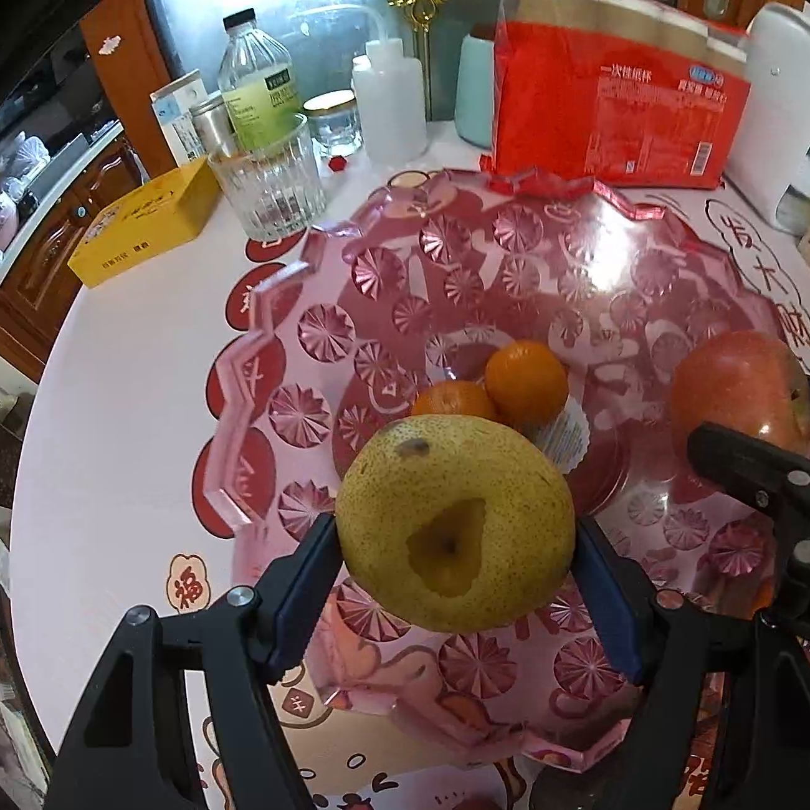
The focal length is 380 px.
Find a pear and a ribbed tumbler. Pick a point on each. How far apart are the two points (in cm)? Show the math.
Pear: pixel (453, 524), depth ~ 9.3 cm
Ribbed tumbler: pixel (270, 187), depth ~ 22.2 cm
Difference across the image ~ 24.1 cm
Depth difference = 22.2 - 9.3 = 12.9 cm
Straight-line distance = sqrt(difference across the image**2 + depth difference**2) = sqrt(24.1**2 + 12.9**2) = 27.3 cm
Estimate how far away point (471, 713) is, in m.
0.142
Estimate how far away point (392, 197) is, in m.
0.177
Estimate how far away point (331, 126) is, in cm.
28.0
